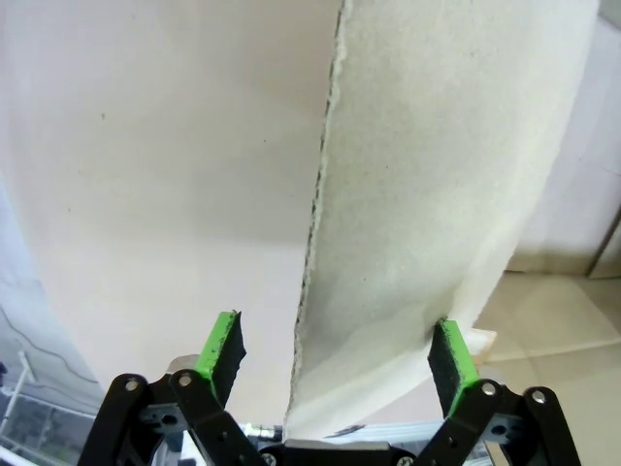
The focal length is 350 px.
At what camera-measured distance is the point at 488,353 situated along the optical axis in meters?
0.20

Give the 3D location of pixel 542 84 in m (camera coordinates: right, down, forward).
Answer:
(0.073, -0.048, 0.086)

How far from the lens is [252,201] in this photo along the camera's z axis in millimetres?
253

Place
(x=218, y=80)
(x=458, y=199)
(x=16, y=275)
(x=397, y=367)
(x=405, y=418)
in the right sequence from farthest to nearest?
(x=16, y=275) → (x=405, y=418) → (x=218, y=80) → (x=397, y=367) → (x=458, y=199)

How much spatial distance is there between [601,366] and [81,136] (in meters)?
0.43

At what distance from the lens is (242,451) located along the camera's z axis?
2.83 inches

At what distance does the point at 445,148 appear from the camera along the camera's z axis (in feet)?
0.28

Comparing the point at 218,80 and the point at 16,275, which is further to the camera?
the point at 16,275

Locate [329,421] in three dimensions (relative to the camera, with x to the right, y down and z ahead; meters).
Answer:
(0.009, 0.087, 0.152)

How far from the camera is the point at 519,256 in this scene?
289 millimetres

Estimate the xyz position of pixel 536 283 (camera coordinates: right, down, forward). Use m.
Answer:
(0.215, 0.043, 0.286)

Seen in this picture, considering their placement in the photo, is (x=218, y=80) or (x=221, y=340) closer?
(x=221, y=340)

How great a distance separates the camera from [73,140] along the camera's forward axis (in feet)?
0.70

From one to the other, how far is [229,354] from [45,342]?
245.3 centimetres

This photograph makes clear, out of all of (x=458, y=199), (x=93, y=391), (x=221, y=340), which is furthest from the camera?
(x=93, y=391)

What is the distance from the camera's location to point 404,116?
0.246ft

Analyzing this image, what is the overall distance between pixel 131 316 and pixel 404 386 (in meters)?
0.28

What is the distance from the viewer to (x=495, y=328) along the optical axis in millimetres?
234

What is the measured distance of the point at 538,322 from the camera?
0.786ft

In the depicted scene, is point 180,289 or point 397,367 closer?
point 397,367

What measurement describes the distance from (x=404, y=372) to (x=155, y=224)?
0.694 ft

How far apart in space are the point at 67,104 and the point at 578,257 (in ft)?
1.57

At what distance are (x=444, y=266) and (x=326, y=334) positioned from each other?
0.05 meters
